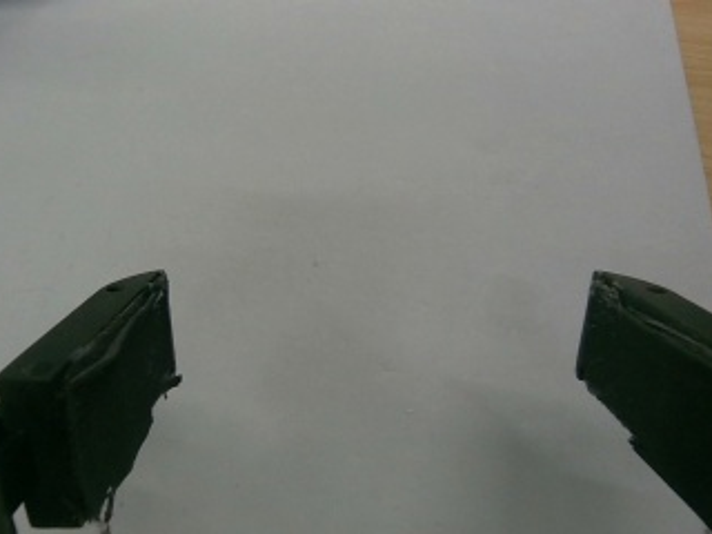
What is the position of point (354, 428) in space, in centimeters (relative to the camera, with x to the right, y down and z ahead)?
(0.0, 4.1, 12.3)

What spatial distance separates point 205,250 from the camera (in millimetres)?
152

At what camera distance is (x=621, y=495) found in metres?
0.12

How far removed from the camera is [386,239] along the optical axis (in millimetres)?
156

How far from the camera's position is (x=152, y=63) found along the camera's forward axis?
0.21m

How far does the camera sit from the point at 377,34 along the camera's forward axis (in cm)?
22.2

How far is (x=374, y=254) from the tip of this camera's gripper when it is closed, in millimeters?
41

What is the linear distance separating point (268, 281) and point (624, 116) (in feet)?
0.50

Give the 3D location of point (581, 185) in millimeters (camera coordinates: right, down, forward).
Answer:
(78, -28, 171)

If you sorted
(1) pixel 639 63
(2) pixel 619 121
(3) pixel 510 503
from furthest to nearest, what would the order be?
(1) pixel 639 63
(2) pixel 619 121
(3) pixel 510 503

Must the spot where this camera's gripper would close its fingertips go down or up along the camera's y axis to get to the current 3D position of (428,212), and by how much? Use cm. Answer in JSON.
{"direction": "up", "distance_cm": 2.5}

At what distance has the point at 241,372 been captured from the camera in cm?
13.0

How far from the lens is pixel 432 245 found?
15.5 cm

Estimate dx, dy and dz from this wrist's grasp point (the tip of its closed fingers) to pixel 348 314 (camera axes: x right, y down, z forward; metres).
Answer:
(-0.006, 0.007, 0.028)

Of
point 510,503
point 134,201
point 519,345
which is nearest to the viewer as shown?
point 510,503

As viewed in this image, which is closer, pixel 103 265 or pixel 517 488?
pixel 517 488

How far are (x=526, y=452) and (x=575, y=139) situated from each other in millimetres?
120

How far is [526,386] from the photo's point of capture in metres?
0.13

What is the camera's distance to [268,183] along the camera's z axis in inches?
6.63

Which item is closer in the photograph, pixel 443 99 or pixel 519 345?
pixel 519 345

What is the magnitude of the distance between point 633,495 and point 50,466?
12.1 centimetres

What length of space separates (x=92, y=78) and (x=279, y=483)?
186 mm

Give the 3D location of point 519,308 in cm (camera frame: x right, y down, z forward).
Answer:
(4.7, 1.2, 14.3)

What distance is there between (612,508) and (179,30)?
246 mm

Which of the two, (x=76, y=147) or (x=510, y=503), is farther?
(x=76, y=147)

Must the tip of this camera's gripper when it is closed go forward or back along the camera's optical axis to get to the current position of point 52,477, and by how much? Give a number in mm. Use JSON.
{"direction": "back", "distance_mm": 53}

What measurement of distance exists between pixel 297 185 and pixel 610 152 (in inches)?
4.53
